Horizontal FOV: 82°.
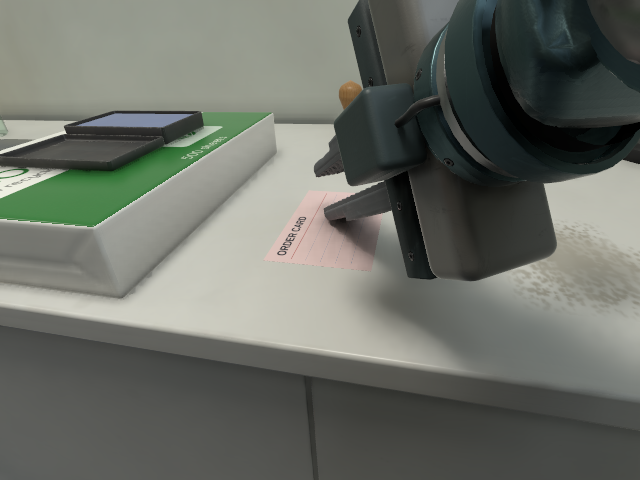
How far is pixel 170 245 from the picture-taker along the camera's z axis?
10.58 inches

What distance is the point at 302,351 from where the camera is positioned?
18.7cm

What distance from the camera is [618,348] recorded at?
0.178m

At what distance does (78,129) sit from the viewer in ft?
1.143

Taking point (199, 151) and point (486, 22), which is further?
point (199, 151)

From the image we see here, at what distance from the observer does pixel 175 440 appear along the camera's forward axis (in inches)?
11.43

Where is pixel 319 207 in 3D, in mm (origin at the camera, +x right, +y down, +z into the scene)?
(0, -29, 329)

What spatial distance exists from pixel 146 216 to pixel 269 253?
85 mm

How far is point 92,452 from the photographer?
0.338 meters

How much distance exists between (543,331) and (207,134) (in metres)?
0.327

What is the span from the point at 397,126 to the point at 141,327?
0.571 ft

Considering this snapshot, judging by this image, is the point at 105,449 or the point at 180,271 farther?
the point at 105,449

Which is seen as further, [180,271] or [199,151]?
[199,151]

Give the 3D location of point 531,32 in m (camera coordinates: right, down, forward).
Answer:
(0.045, -0.044, 0.078)

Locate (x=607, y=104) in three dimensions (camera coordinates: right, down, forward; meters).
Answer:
(0.072, -0.034, 0.092)

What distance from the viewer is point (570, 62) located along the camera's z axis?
7.7 centimetres

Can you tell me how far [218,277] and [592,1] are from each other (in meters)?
0.221

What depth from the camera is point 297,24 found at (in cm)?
55.3

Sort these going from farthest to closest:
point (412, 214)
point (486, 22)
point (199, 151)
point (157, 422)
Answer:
point (199, 151) > point (157, 422) > point (412, 214) > point (486, 22)

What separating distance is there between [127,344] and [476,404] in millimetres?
201

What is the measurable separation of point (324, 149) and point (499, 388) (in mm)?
373

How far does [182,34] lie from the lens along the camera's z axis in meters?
0.598

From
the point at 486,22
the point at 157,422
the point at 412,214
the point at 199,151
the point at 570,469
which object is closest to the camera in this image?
the point at 486,22
